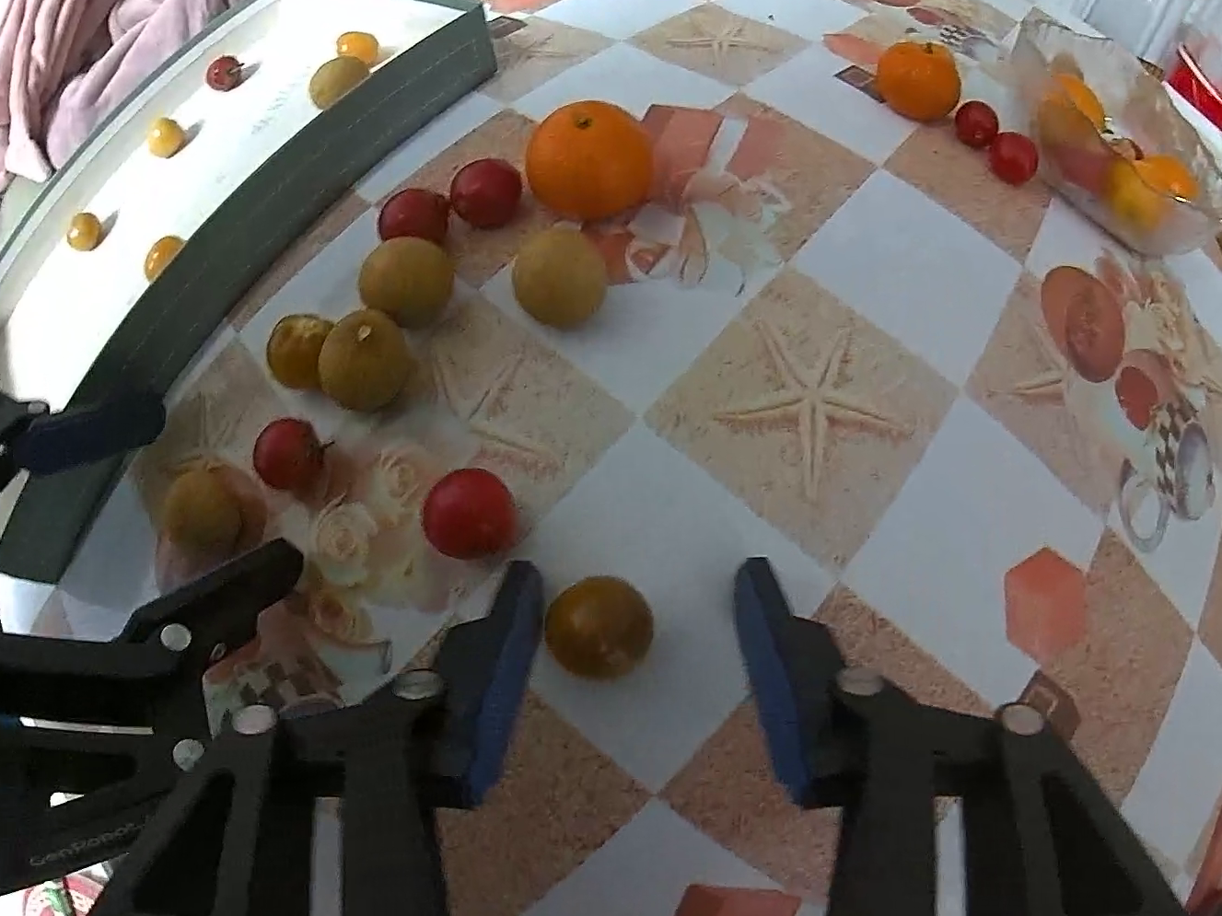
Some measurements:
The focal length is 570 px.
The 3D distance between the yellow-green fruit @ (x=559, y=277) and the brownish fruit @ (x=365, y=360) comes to 5 centimetres.
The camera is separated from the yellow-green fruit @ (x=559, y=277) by 14 centimetres.
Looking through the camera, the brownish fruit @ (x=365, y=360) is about 13 centimetres away.
